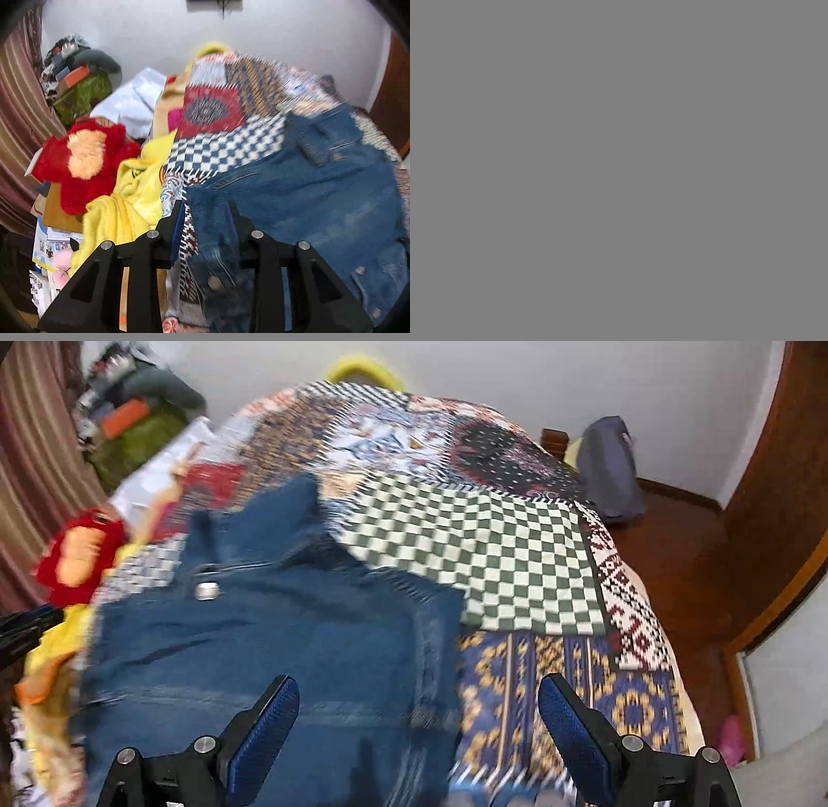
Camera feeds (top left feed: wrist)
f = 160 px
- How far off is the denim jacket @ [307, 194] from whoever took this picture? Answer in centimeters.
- ~20.0 centimeters
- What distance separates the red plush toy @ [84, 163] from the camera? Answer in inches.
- ~11.8 inches
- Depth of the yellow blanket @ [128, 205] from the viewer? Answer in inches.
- ~9.3 inches
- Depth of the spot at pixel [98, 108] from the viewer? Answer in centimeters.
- ~53.4 centimeters
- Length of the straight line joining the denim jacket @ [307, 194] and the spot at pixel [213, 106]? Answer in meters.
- ~0.318 meters
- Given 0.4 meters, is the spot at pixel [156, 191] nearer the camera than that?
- yes
